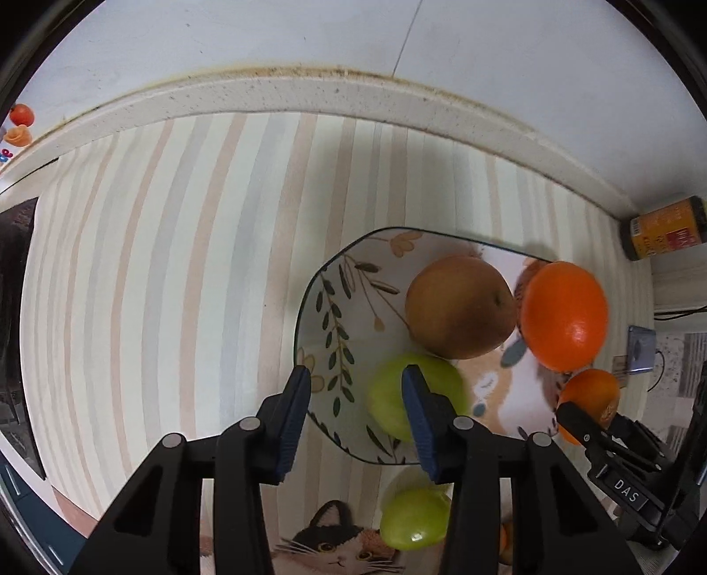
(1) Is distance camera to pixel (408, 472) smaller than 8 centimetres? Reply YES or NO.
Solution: NO
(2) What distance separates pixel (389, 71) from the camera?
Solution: 15.4 centimetres
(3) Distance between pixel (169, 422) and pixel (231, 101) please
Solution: 27.0 centimetres
